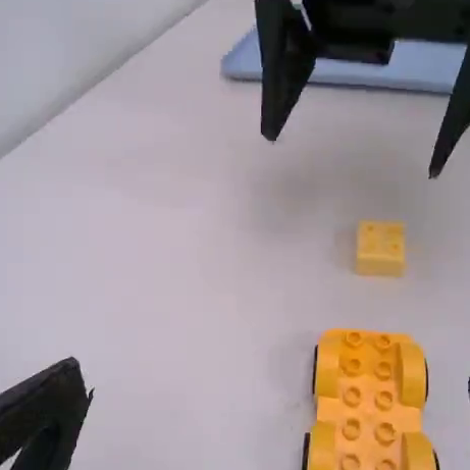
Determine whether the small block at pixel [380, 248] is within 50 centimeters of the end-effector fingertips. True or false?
True
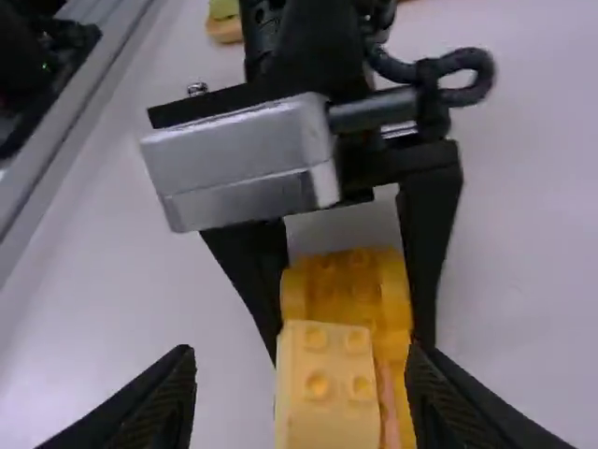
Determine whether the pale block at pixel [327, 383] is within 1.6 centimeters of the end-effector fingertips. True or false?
False
